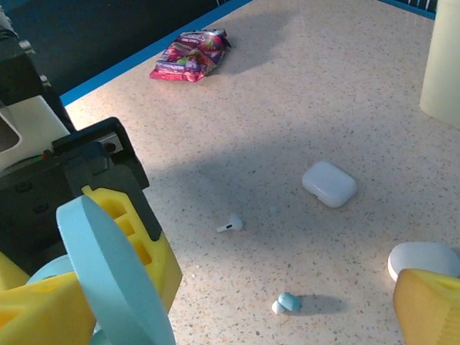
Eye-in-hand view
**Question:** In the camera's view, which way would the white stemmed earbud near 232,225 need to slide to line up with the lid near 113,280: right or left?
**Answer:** Left.

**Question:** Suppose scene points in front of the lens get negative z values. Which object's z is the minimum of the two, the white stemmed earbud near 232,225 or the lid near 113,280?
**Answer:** The white stemmed earbud.

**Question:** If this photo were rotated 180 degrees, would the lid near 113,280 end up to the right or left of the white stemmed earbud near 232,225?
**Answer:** Right.

